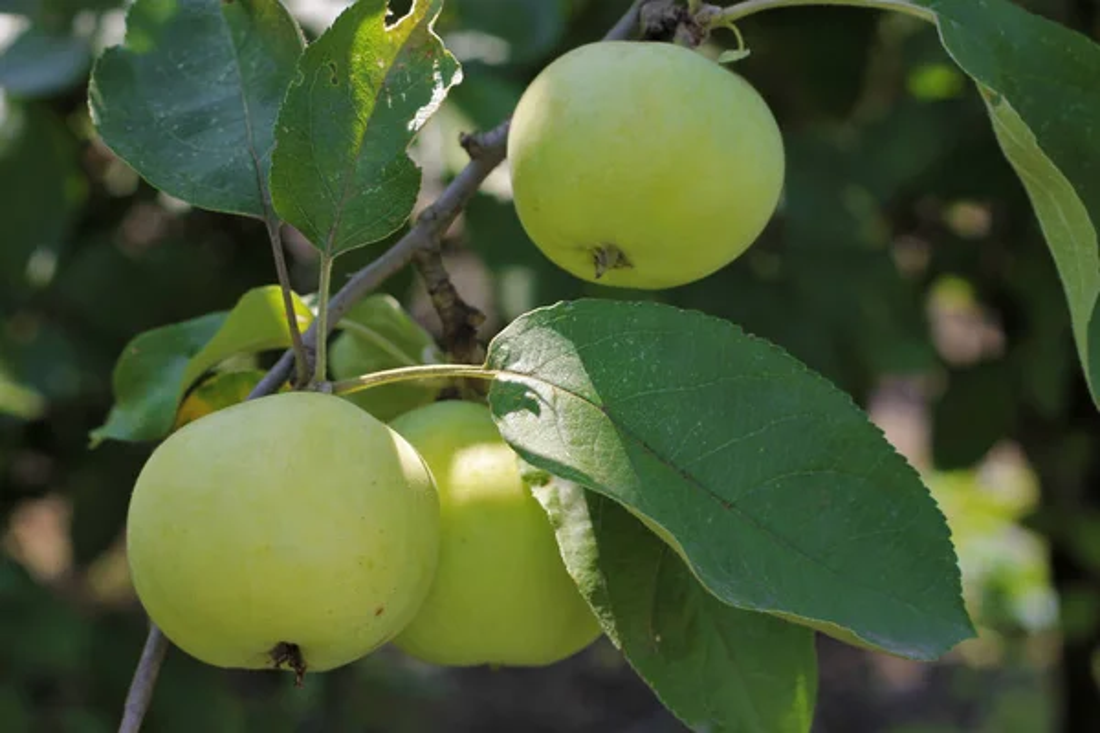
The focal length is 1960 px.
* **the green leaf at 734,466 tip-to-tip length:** 10.9 centimetres
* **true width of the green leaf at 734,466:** 4.4 centimetres
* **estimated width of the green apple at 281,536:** 6.0 centimetres
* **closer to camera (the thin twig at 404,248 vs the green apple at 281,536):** The green apple
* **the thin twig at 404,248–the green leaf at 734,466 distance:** 9.8 centimetres
